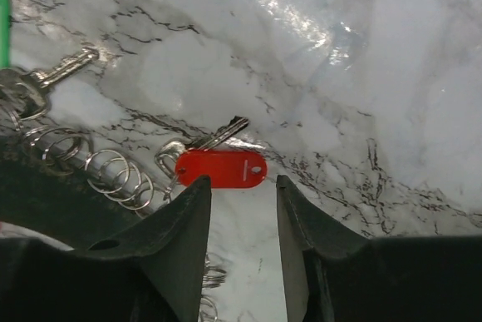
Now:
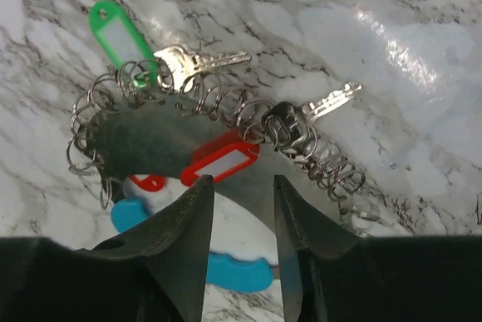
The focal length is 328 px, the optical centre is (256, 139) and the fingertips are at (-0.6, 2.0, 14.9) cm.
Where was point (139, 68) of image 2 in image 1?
out of view
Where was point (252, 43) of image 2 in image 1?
[103, 4]
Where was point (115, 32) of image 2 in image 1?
out of view
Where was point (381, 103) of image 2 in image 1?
[259, 58]
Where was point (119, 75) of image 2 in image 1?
out of view
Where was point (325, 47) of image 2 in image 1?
[188, 1]
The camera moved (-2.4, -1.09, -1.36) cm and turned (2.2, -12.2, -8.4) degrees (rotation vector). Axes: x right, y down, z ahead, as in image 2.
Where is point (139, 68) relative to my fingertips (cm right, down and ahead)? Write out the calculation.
In image 1: out of view, so can't triangulate
Depth by eye ≈ 17.9 cm
Right of the camera = (x - centre x) · depth / focal length = (139 - 256) · 17.9 / 328 = -6.4 cm
Down from the camera = (y - centre y) · depth / focal length = (68 - 139) · 17.9 / 328 = -3.9 cm
From the fingertips = (right, down, depth) - fingertips = (-6.4, -3.9, 17.9) - (-0.6, 2.0, 14.9) = (-5.8, -5.9, 3.0) cm
Between the fingers? no
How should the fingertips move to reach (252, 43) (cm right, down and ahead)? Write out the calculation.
In image 1: (103, 4)
Lens distortion: small
With the camera's turn undone = (103, 4) rotated by (-2.2, 12.2, 8.4) degrees = (201, 12)
Disparity in x = 201 - 252 = -51 px
Pixels from centre = 201 - 256 = -55 px
Depth = (focal length · move right - pixels from centre · move ahead) / disparity = (328 · (-2.4) - (-55) · (-1.36)) / (-51) = (-787.2 - 74.8) / (-51) = -862 / (-51) = 16.9 cm
Right of the camera = (x - centre x) · depth / focal length = (252 - 256) · 16.9 / 328 = -0.2 cm
Down from the camera = (y - centre y) · depth / focal length = (43 - 139) · 16.9 / 328 = -4.9 cm
From the fingertips = (right, down, depth) - fingertips = (-0.2, -4.9, 16.9) - (-0.6, 2.0, 14.9) = (0.4, -6.9, 2.0) cm
Between the fingers? no
